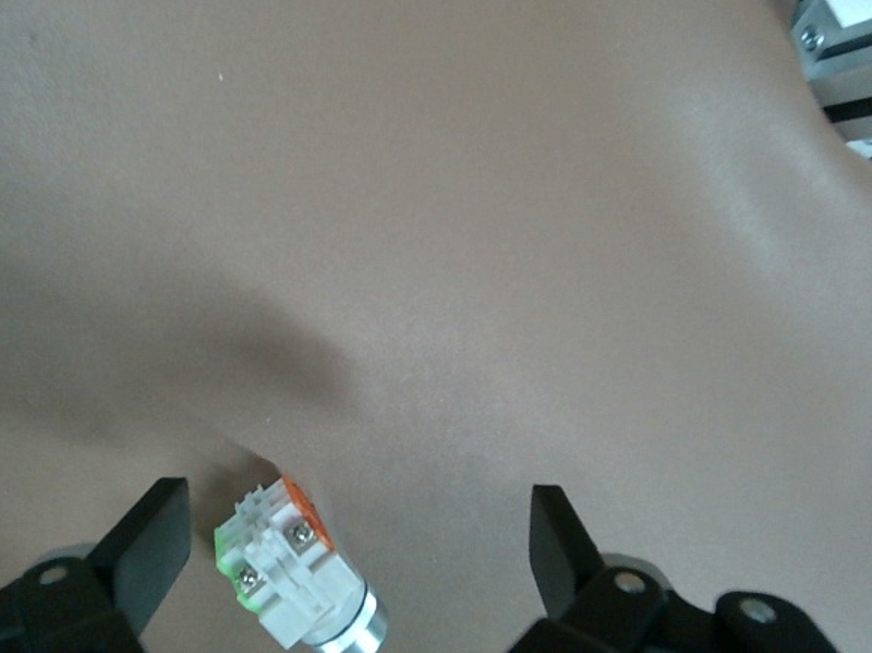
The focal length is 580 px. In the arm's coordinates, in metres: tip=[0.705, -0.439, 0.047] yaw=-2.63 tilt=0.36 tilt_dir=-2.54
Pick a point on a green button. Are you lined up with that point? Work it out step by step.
Green button: pixel (291, 580)
Where the gripper would land: (325, 469)
Gap right in the picture: about -0.019 m
Gap up in the picture: about -0.018 m
Picture right, in the arm's axes = (cos(yaw), sin(yaw)) = (cos(-2.63), sin(-2.63)) = (-0.872, -0.490)
Picture up, in the arm's axes = (-sin(yaw), cos(yaw)) = (0.490, -0.872)
Move = gap right * picture right + gap up * picture up = -0.019 * (-0.872, -0.490) + (-0.018) * (0.490, -0.872) = (0.008, 0.025) m
New position = tip + move = (0.705, -0.439) + (0.008, 0.025) = (0.713, -0.414) m
Distance to move = sqrt(0.008^2 + 0.025^2) = 0.026 m
Lined up (within 0.02 m)? 0.026 >= 0.02, so no
